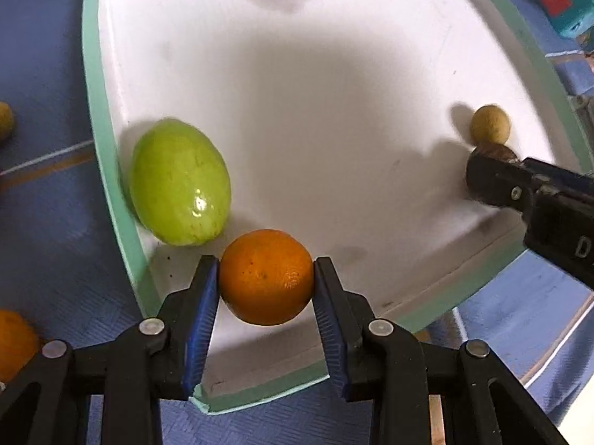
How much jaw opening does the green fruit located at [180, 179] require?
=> Roughly 37 mm.
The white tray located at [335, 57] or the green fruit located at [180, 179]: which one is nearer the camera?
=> The green fruit.
